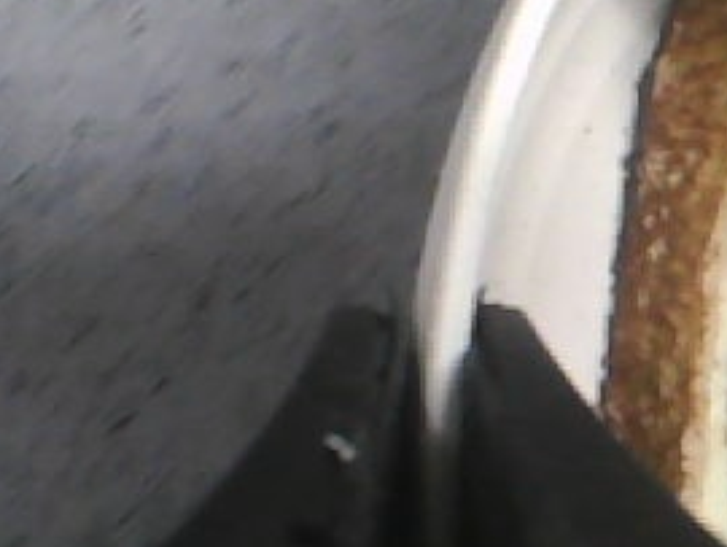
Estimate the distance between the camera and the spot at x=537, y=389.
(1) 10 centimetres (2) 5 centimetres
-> 1
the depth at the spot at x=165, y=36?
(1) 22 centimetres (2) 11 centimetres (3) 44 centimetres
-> 1
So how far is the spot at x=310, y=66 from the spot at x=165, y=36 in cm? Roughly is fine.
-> 3 centimetres.
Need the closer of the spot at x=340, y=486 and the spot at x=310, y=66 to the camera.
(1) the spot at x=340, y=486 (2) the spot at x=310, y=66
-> 1
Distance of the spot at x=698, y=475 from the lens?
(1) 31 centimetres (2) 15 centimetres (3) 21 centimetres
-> 2
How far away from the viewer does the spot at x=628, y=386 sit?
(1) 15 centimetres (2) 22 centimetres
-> 1
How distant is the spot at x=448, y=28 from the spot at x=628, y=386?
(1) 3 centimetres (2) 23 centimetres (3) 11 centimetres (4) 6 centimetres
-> 3
